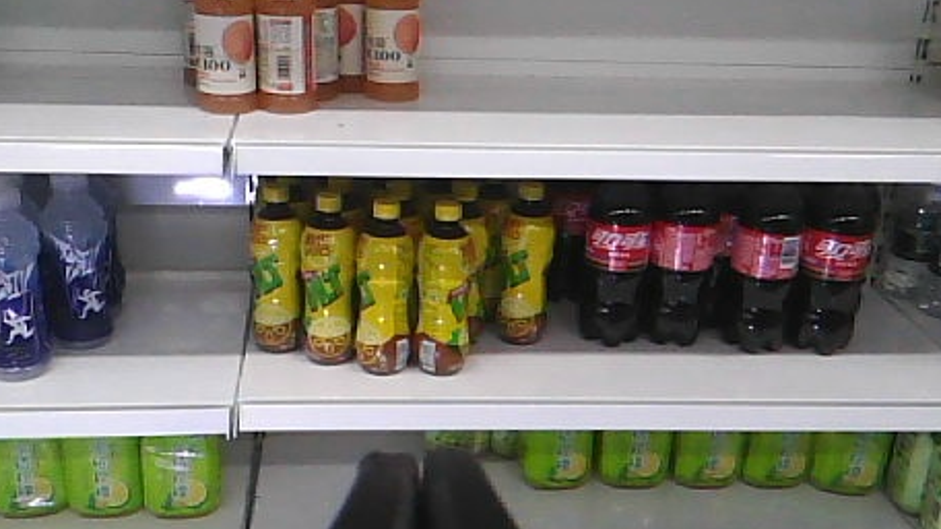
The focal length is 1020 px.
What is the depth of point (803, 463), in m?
1.429
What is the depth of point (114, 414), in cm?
111.5
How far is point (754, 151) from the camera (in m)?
1.053
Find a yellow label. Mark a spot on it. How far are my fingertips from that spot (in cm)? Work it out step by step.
Where the fingertips would meet: at (415, 527), depth ≈ 12.0 cm
Yellow label: at (527, 240), depth ≈ 122.0 cm
Forward = object depth - fingertip depth = 122.0 - 12.0 = 110.0 cm
Right of the fingertips ≈ 13.5 cm
Down from the fingertips ≈ -6.7 cm
Straight-line distance = √(forward² + right² + down²) = √(110.0² + 13.5² + (-6.7)²) = 111.0 cm
